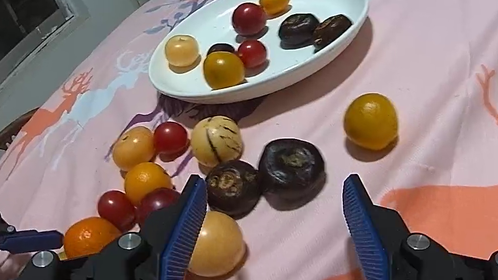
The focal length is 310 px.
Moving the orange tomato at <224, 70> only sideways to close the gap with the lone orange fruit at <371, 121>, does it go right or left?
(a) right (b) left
a

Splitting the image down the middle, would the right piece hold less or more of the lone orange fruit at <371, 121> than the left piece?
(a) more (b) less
a

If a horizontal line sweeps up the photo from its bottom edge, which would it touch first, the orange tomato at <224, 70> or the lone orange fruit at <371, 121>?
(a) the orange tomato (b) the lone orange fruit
b

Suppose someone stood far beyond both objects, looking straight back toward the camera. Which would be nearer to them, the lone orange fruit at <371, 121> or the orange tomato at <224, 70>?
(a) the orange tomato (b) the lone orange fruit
a

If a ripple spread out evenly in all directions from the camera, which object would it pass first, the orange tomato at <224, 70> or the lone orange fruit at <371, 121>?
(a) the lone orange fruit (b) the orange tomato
a

